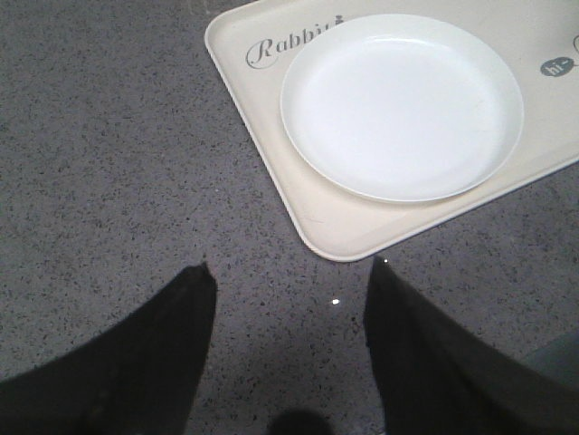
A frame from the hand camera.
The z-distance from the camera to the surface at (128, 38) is 42 centimetres.
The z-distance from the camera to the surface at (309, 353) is 28 centimetres.
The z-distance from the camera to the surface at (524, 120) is 35 centimetres.
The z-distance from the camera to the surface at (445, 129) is 35 centimetres.
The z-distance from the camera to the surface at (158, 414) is 8 centimetres.
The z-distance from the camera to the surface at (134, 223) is 33 centimetres.
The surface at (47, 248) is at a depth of 32 centimetres.
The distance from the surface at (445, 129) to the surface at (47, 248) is 31 centimetres.
